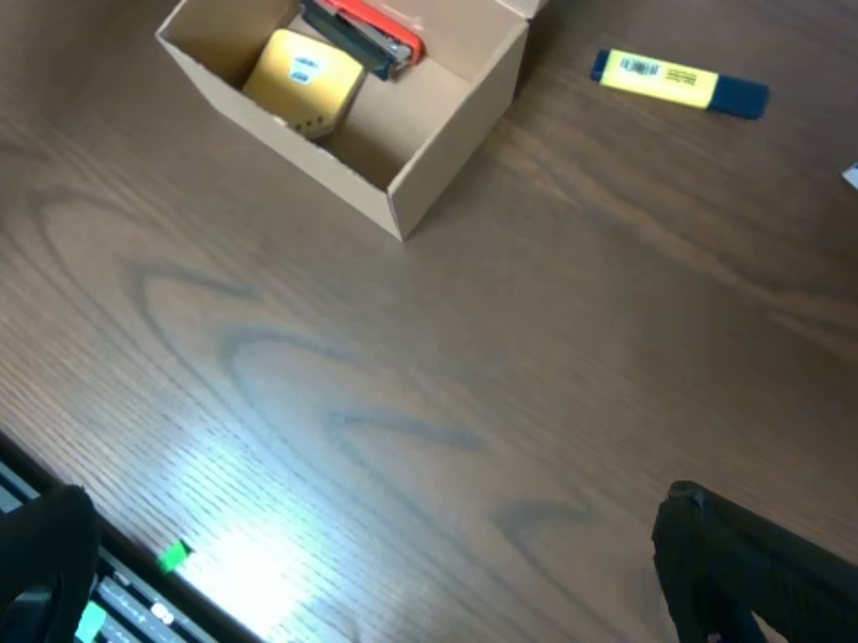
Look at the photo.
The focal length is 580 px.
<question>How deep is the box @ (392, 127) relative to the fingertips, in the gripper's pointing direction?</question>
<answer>0.390 m</answer>
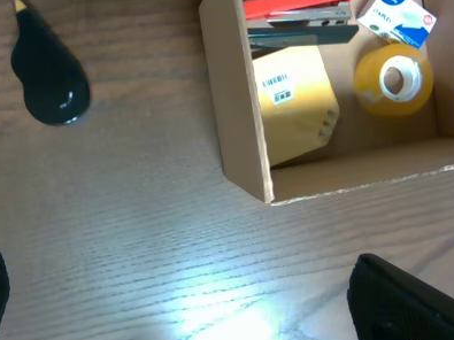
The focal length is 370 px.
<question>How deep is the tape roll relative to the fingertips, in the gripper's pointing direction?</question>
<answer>0.216 m</answer>
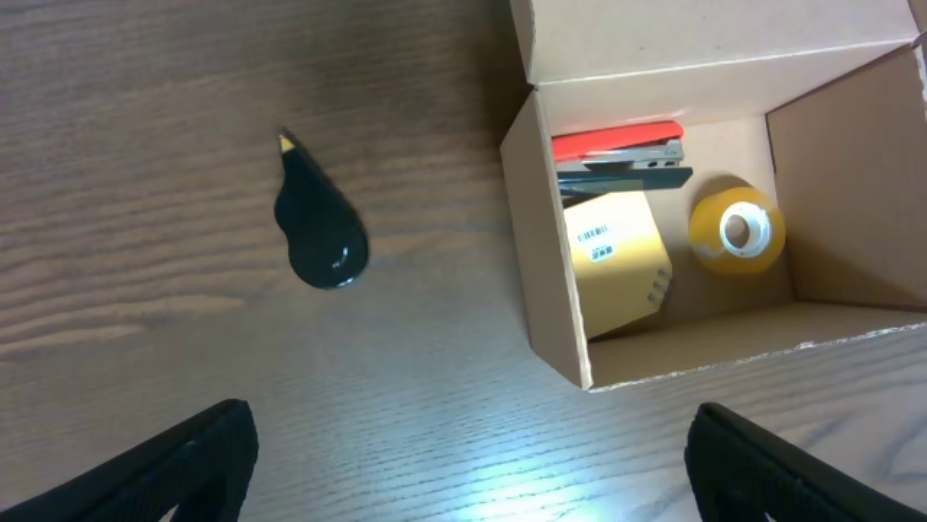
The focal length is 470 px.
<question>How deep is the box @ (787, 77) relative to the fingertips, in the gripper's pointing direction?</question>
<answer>0.197 m</answer>
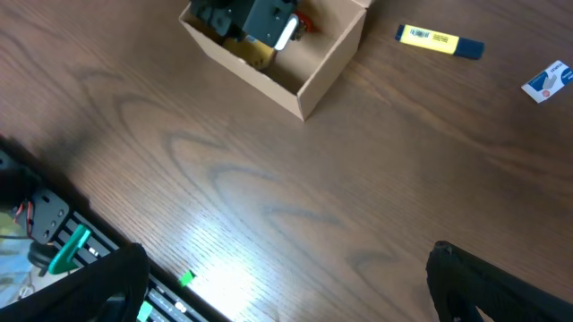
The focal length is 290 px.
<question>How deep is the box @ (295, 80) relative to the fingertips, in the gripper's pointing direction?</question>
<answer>0.375 m</answer>
